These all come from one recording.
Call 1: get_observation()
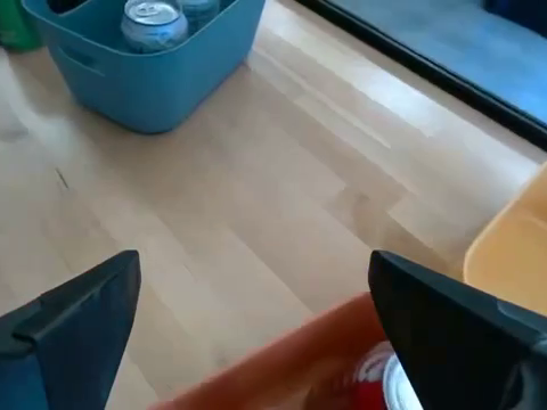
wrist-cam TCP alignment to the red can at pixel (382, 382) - 2.6 inches to the right and 3.6 inches down
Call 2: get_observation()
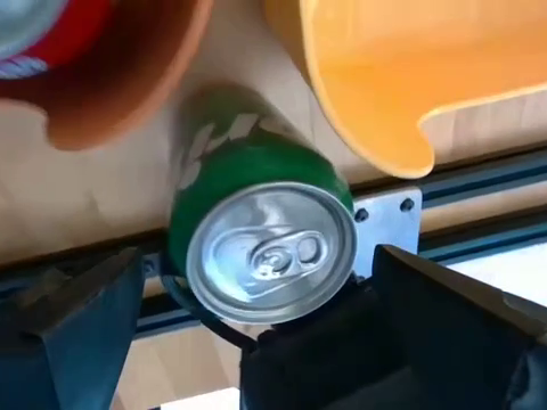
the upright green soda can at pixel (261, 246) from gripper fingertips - 0.4 inches
